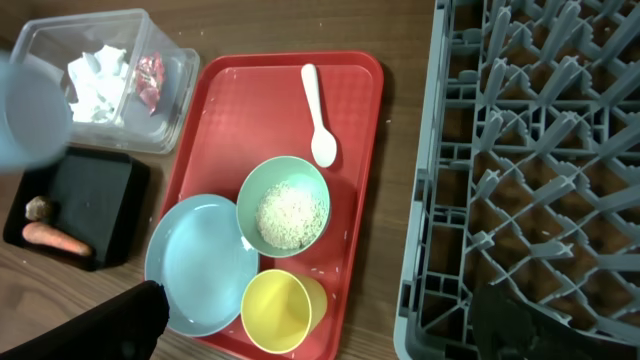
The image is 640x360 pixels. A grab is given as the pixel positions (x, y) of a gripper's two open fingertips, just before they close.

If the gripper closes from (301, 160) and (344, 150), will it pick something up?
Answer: No

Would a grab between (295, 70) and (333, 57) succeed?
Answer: No

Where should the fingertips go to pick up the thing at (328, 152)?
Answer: [[305, 118], [330, 112]]

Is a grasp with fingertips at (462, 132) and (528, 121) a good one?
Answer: Yes

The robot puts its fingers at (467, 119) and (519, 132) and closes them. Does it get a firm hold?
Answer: Yes

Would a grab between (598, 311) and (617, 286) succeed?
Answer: No

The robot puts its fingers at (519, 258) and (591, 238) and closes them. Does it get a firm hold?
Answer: Yes

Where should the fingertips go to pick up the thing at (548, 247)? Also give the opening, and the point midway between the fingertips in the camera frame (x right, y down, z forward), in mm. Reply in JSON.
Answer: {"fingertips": [[552, 222], [554, 279]], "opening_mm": 47, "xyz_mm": [199, 60, 270]}

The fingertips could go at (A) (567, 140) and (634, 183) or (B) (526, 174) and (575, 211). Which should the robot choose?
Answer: B

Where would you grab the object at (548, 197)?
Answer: [[534, 206], [572, 175]]

